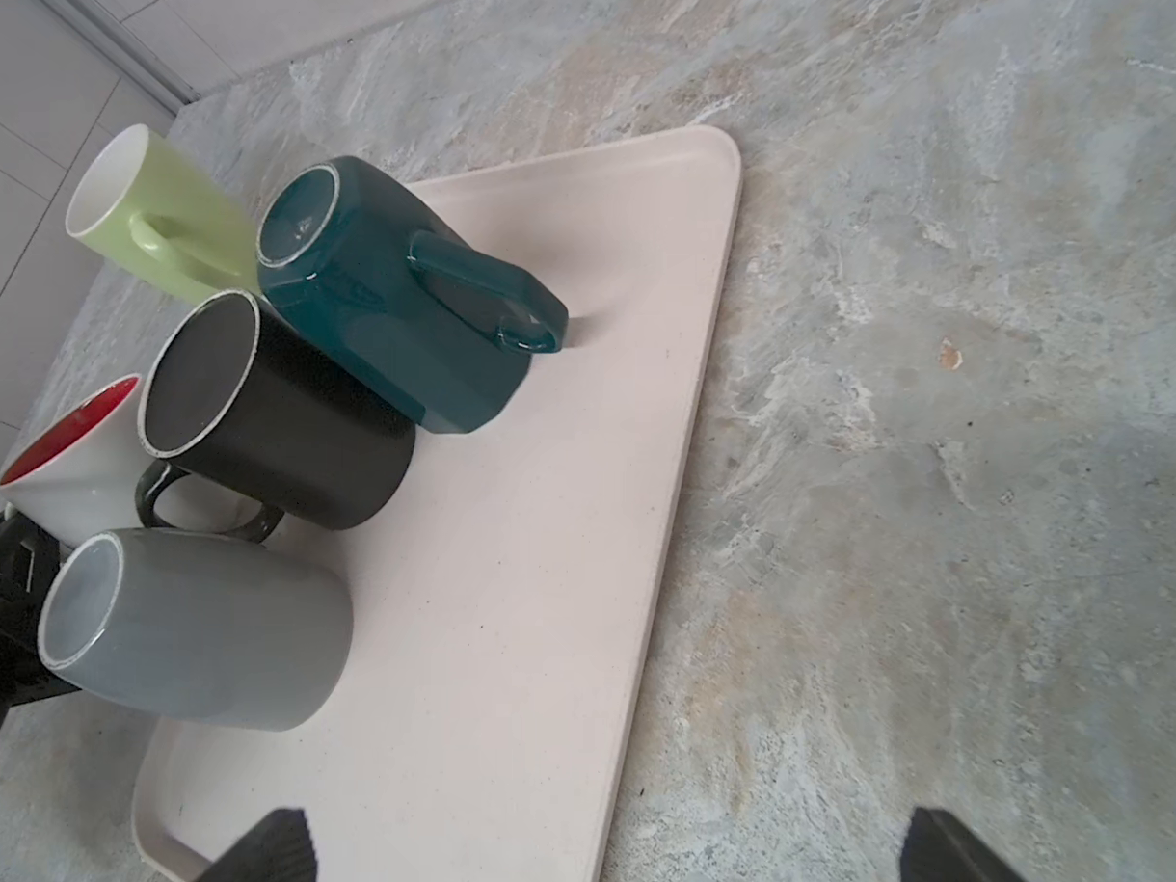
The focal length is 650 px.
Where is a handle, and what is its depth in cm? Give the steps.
Location: (496, 281)
Edge pixels: (428, 231), (558, 350)
Size in the image = √((558 − 428)² + (350 − 231)²) = 176 px
Real size ≈ 7.8 cm
Distance from the camera = focal length × real size ÷ size in the image = 650 × 7.8 ÷ 176 = 28.8 cm
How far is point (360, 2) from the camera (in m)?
0.58
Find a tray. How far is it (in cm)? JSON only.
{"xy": [452, 772], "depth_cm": 27.8}
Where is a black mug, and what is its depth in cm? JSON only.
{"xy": [259, 418], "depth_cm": 28.7}
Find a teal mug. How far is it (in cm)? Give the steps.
Location: (433, 318)
Edge pixels: (347, 370), (450, 228)
Size in the image = √((450 − 347)² + (370 − 228)²) = 175 px
Real size ≈ 7.5 cm
Distance from the camera = focal length × real size ÷ size in the image = 650 × 7.5 ÷ 175 = 27.9 cm
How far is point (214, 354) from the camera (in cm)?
29.5
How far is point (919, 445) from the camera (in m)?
0.24
